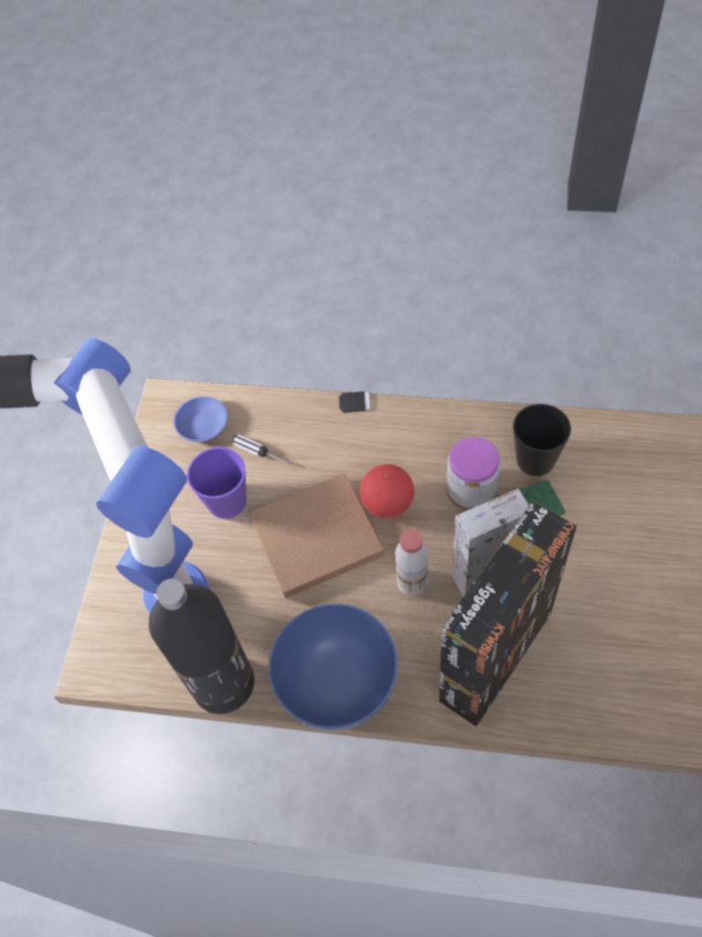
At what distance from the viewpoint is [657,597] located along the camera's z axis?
1.320 m

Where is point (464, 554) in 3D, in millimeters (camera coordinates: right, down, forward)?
(148, 112, 1233)

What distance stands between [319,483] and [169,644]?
16.71 inches

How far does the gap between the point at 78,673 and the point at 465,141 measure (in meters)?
2.286

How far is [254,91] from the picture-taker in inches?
126.96

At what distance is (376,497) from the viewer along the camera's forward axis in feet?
4.460

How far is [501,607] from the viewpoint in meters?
1.042

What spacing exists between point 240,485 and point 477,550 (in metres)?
0.360

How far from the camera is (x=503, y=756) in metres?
2.043

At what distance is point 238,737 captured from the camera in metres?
2.103

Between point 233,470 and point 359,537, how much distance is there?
217mm

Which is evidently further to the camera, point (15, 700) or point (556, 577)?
point (15, 700)

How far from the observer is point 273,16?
3431 mm

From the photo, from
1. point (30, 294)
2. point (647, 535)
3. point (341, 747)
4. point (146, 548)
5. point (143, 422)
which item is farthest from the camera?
point (30, 294)

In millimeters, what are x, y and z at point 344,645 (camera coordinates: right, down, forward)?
(-9, 243, 1307)

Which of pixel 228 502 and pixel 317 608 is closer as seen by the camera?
pixel 317 608

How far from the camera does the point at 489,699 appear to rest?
47.77 inches
